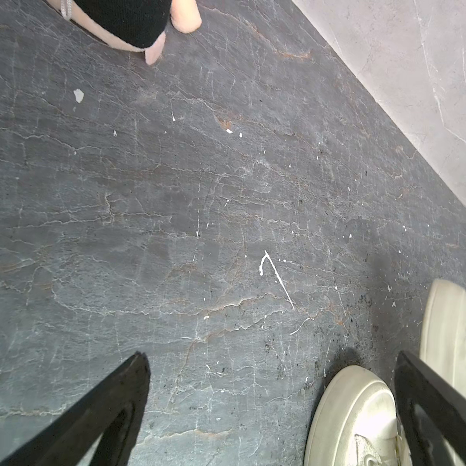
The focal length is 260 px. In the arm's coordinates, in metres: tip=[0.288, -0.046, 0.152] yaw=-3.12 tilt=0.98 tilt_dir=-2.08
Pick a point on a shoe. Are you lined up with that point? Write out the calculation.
Shoe: pixel (354, 432)
Where the gripper would land if lowered straight down: (162, 342)
Gap right in the picture ≈ 0.169 m
Gap up in the picture ≈ -0.078 m
Picture right, in the arm's axes = (cos(yaw), sin(yaw)) = (cos(-3.12), sin(-3.12)) = (-1.000, -0.022)
Picture up, in the arm's axes = (-sin(yaw), cos(yaw)) = (0.022, -1.000)
Move = gap right × picture right + gap up × picture up = 0.169 × (-1.000, -0.022) + (-0.078) × (0.022, -1.000) = (-0.171, 0.074) m
Goal = tip + move = (0.288, -0.046) + (-0.171, 0.074) = (0.117, 0.028) m
Distance to move = √((-0.171)² + 0.074²) = 0.186 m
Lined up (within 0.02 m)? 0.186 ≥ 0.02, so no
